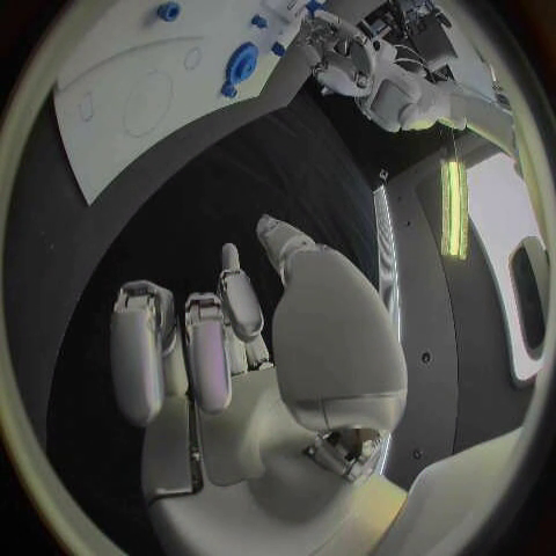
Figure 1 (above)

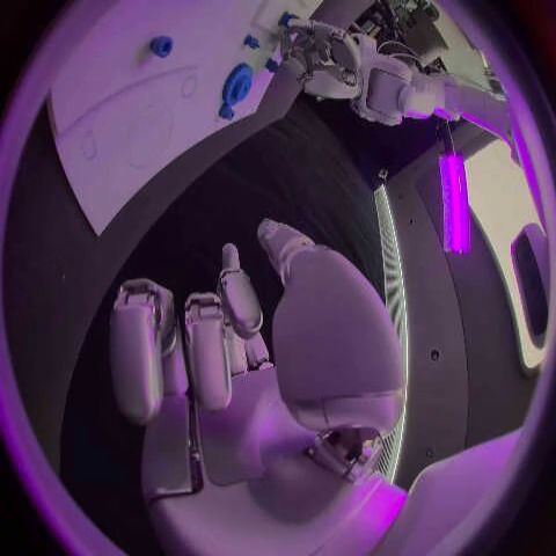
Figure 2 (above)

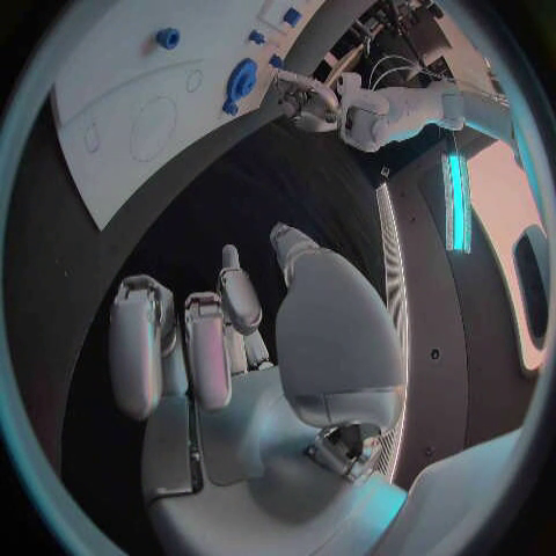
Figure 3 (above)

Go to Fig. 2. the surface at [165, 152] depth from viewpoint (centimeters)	15
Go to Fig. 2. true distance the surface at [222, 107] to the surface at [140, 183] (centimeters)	16
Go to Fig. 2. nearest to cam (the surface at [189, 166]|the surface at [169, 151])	surface at [169, 151]
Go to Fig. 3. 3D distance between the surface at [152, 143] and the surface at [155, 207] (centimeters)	12
